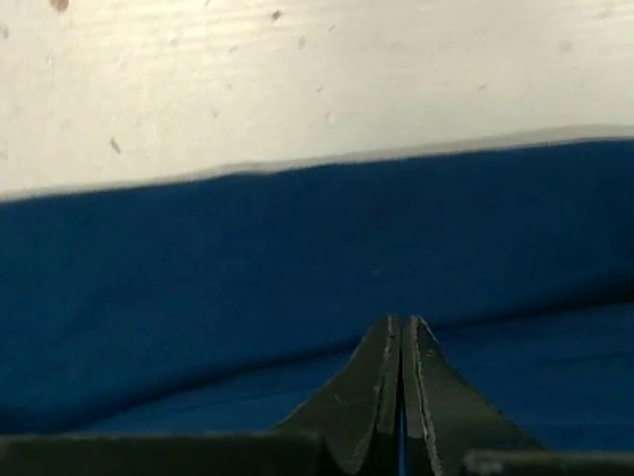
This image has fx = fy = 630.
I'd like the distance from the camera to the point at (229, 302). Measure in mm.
232 millimetres.
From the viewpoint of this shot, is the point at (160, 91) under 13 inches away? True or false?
True.
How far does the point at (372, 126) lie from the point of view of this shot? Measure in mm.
199 millimetres.
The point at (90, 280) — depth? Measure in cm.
24.5 centimetres.
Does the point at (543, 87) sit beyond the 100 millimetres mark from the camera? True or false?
True.
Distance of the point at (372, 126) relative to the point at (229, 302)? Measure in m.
0.083 metres.
